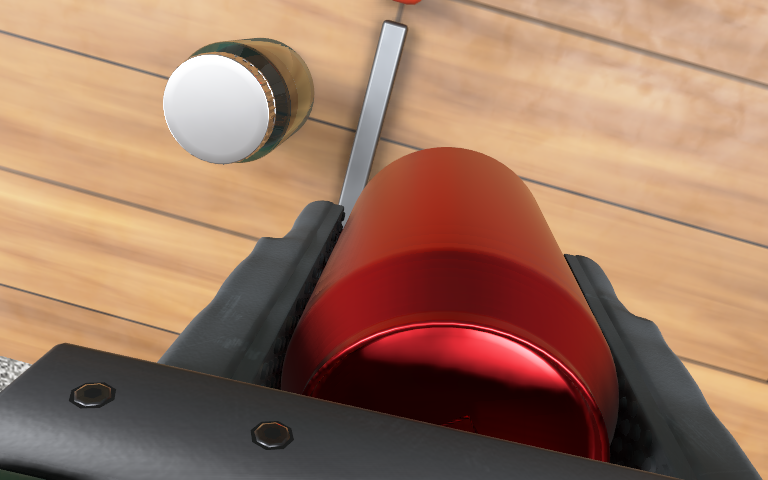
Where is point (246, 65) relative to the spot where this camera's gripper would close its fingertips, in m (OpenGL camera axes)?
(-0.113, 0.127, -0.228)

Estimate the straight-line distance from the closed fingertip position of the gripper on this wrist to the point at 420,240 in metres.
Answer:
0.074

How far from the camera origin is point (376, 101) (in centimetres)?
51.7

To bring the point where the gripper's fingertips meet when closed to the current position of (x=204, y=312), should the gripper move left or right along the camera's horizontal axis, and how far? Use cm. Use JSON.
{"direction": "left", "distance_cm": 5.1}

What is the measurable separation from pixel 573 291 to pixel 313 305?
0.160 ft

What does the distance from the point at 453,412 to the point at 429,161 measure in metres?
0.089

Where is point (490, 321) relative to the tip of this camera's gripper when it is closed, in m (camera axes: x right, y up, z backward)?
(-0.002, -0.005, 0.090)

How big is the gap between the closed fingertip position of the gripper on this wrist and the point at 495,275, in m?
0.082

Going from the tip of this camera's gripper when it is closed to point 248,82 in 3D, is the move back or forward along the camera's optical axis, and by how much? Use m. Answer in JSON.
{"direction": "forward", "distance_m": 0.225}

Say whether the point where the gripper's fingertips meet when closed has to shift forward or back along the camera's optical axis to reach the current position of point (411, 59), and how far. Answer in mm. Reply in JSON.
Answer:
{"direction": "forward", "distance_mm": 335}

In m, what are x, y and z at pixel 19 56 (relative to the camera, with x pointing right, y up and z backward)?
(-0.334, 0.168, -0.550)

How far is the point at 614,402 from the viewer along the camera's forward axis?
109 millimetres

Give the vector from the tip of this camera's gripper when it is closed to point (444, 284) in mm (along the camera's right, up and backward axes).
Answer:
(-9, 0, 84)

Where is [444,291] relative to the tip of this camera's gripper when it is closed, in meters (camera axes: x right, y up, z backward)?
(-0.009, -0.001, 0.085)

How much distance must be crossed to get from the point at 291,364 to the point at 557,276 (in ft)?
0.172

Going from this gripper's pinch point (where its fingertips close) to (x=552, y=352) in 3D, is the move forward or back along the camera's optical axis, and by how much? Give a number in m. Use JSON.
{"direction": "back", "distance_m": 0.090}

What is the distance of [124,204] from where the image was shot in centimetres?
59.1

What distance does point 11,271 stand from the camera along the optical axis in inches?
24.77

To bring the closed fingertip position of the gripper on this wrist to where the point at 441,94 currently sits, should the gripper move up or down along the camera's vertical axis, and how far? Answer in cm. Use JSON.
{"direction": "up", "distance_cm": 13.5}

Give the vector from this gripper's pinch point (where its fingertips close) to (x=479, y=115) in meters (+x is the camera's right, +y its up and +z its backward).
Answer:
(0.066, 0.118, -0.346)
